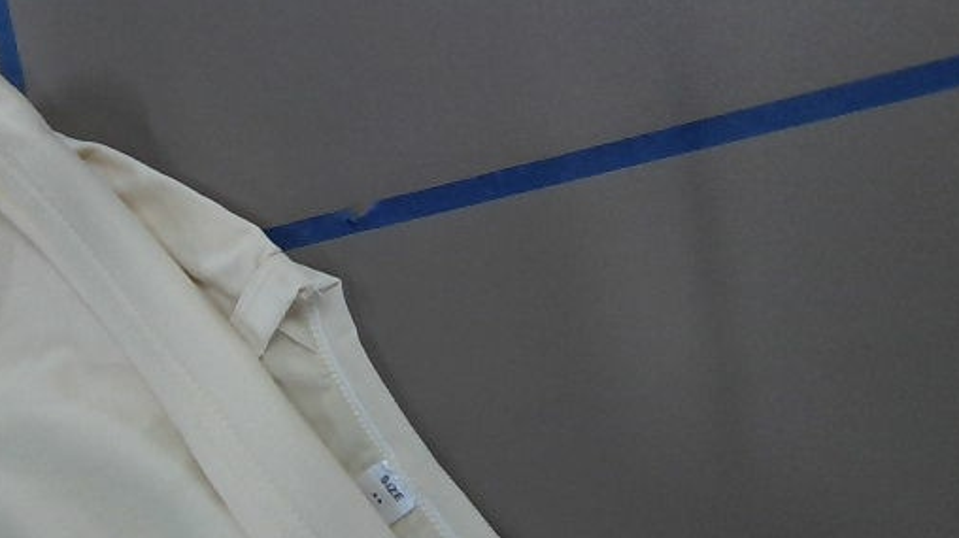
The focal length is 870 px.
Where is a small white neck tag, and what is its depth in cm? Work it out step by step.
Pixel: (382, 482)
Edge pixels: (371, 467), (405, 514)
Size in pixels = sqrt((405 - 371)^2 + (514 - 467)^2) = 58 px
True size ≈ 2.1 cm
Distance from the camera = focal length * true size / size in pixels = 870 * 2.1 / 58 = 31.5 cm
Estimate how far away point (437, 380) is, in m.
0.312
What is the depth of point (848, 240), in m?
0.286
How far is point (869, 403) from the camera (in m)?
0.283
